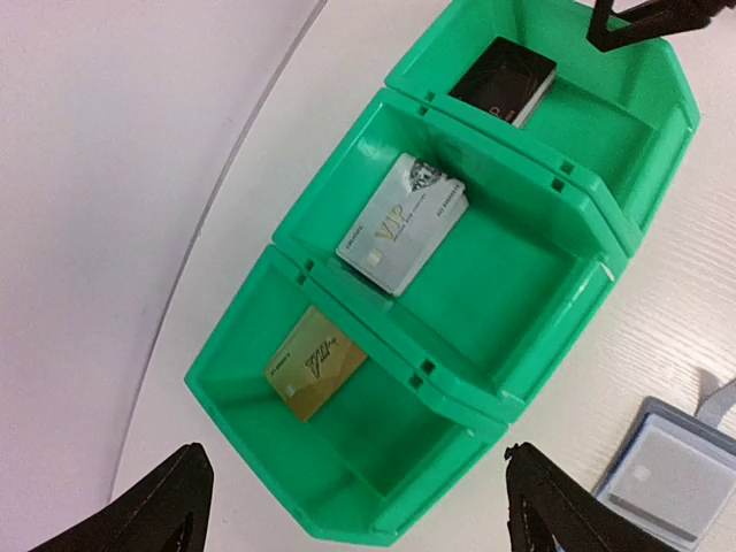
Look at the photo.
Operator: Distance, the spot at pixel column 585, row 304 to the spot at pixel column 132, row 314, in inches?
Robot: 15.9
Operator: Is the spot at pixel column 619, row 360 in front of the spot at pixel column 328, row 108, as seen from the camera?
Robot: Yes.
Operator: Please determine whether the spot at pixel column 619, row 106 is closer to the camera than the spot at pixel column 585, row 304.
Robot: No.
